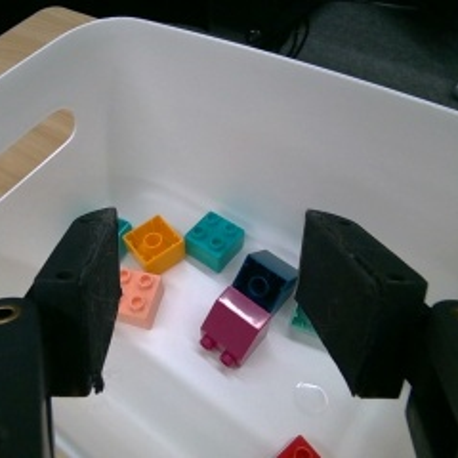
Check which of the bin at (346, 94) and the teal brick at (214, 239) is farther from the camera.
The teal brick.
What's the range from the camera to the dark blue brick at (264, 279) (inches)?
10.4 inches.
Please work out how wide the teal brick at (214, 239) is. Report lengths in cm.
3.6 centimetres.
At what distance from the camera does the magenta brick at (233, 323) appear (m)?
0.244 metres.
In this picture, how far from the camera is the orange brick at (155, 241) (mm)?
297 millimetres.
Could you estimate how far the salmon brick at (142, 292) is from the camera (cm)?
27.0 centimetres.
